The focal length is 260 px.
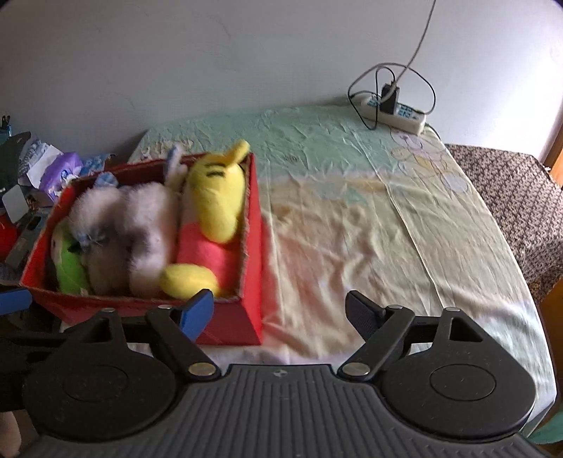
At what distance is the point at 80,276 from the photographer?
22.2 cm

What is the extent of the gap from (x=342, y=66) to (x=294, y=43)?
0.432 ft

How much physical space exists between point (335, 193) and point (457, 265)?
0.224 m

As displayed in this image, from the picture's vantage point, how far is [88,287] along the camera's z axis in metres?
0.226

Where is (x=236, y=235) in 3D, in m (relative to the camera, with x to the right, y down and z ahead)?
(-0.038, 0.004, 0.220)

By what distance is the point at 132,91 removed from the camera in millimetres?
512

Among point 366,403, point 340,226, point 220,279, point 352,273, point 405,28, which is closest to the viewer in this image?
point 366,403

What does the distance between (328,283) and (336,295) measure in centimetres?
1.8

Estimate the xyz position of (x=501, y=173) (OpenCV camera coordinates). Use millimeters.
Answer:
(736, -190, 631)

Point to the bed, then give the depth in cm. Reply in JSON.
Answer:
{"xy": [369, 218], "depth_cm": 38.0}

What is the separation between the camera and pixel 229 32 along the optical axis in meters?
0.448

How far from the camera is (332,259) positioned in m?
0.340

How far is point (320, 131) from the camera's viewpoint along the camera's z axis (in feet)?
1.758

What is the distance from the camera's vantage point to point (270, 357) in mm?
268

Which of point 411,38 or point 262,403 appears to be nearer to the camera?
point 262,403

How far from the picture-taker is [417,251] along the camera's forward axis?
33.9 cm

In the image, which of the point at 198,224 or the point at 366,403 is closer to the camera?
the point at 366,403

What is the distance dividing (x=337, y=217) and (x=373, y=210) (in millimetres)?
62
